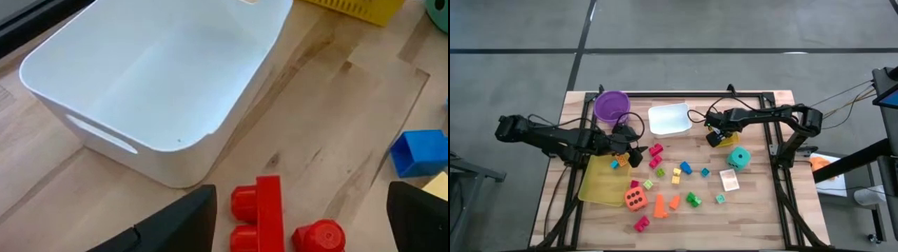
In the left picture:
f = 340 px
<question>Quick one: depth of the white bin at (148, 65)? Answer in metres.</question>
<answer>0.341 m</answer>
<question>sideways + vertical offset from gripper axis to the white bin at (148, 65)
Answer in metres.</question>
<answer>Left by 0.135 m, then up by 0.007 m</answer>
